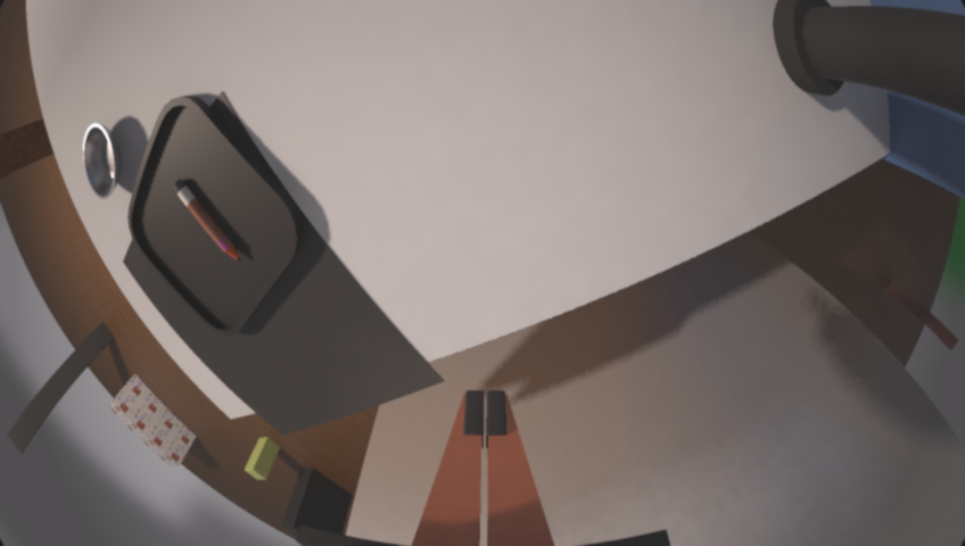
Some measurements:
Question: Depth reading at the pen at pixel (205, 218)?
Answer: 215 mm

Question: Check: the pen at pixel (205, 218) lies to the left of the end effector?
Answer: Yes

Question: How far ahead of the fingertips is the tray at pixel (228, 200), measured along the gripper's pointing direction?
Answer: 130 mm

